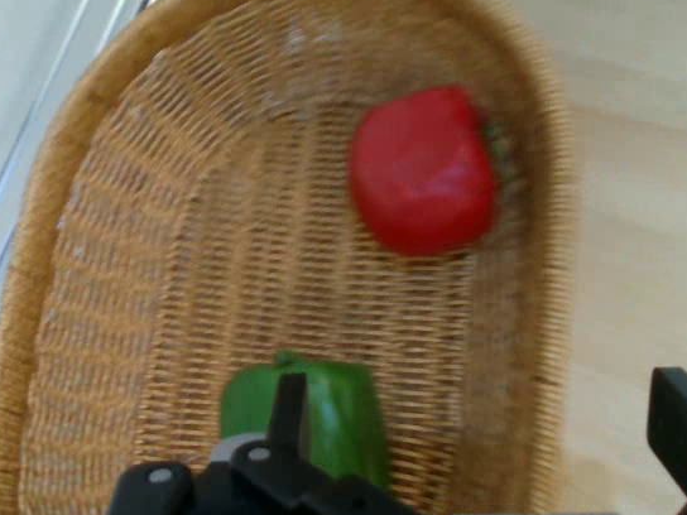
Q1. Work out which of the spot at x=322, y=446 and the spot at x=101, y=224 is closer to the camera.
a. the spot at x=322, y=446 b. the spot at x=101, y=224
A1. a. the spot at x=322, y=446

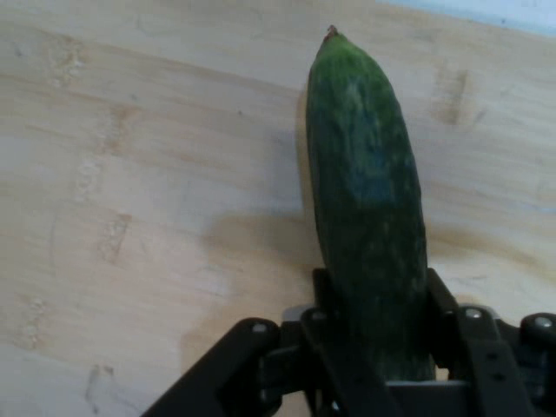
Q2. Work out which of the spot at x=21, y=62 and the spot at x=418, y=222 is closer to the camera.
a. the spot at x=21, y=62 b. the spot at x=418, y=222
A2. b. the spot at x=418, y=222

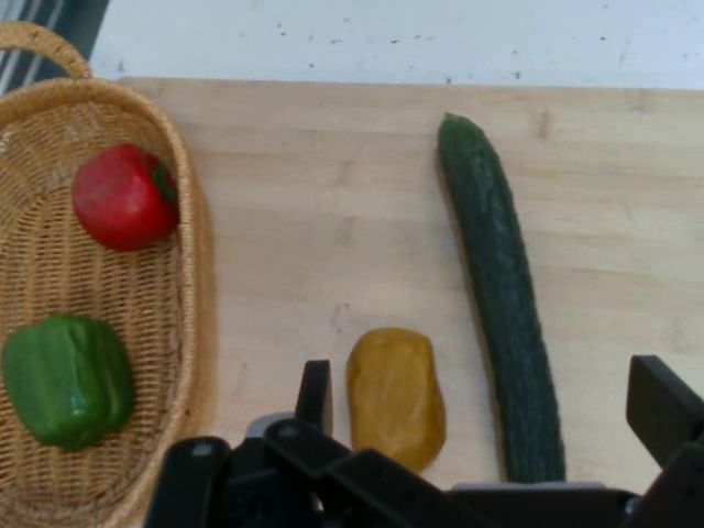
Q3. Work out which of the spot at x=639, y=151 and the spot at x=667, y=409 is closer to the camera.
a. the spot at x=667, y=409 b. the spot at x=639, y=151
A3. a. the spot at x=667, y=409

